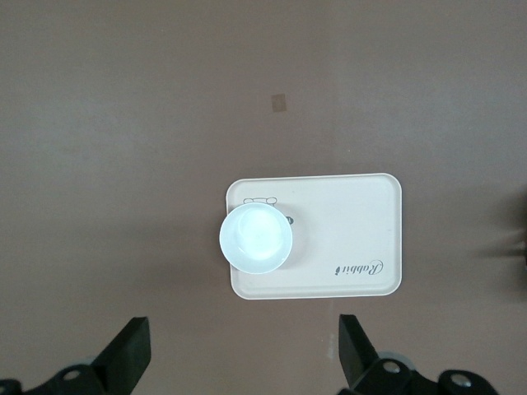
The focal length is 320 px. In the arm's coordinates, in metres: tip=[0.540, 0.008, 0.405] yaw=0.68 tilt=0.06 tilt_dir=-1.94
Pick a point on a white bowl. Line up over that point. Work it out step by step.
White bowl: pixel (255, 232)
Where the gripper would land: (272, 212)
Offset right in the image ≈ -0.031 m
Offset up in the image ≈ -0.040 m
Image right, in the arm's axes = (cos(yaw), sin(yaw)) = (cos(0.68), sin(0.68)) = (0.778, 0.629)
Image up, in the arm's axes = (-sin(yaw), cos(yaw)) = (-0.629, 0.778)
Move = offset right · image right + offset up · image up = -0.031 · (0.778, 0.629) + (-0.040) · (-0.629, 0.778) = (0.001, -0.051) m
Target = tip + move = (0.540, 0.008) + (0.001, -0.051) = (0.541, -0.043) m
Length of the move = √(0.001² + (-0.051)²) = 0.051 m
Lined up before the move (within 0.02 m)? 0.051 ≥ 0.02, so no
